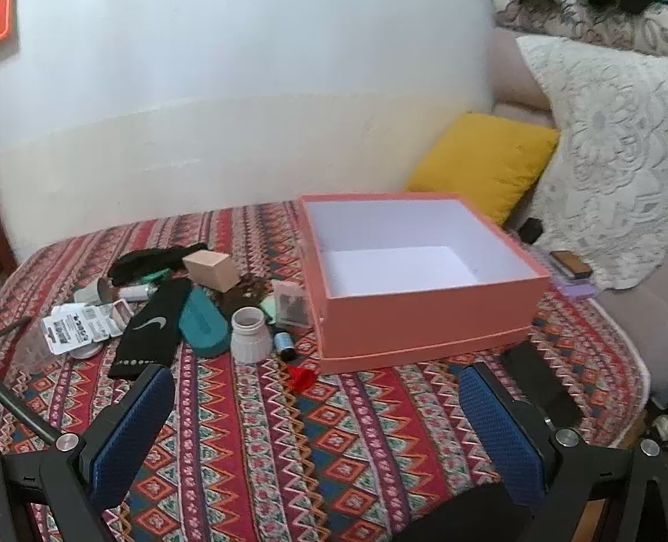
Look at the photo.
(1) Tell me how far into the scene the woven cloth bedspread at (x=335, y=454) sits, measured from the camera.
[A] 109.2 cm [B] 19.2 cm [C] 61.2 cm [D] 34.2 cm
Solution: D
(2) Tell me how far into the scene the matt tan block at (x=212, y=268) sits, measured from the camera.
[A] 52.0 cm [B] 32.1 cm
Solution: A
(3) Tell me how far into the scene the glossy blister card at (x=79, y=328) sits, measured from the camera.
[A] 43.5 cm [B] 21.0 cm [C] 10.2 cm [D] 90.1 cm
Solution: A
(4) Tell me how far into the scene the matt teal insole at (x=203, y=326) sits, measured from the camera.
[A] 70.9 cm [B] 46.5 cm [C] 108.1 cm [D] 30.5 cm
Solution: B
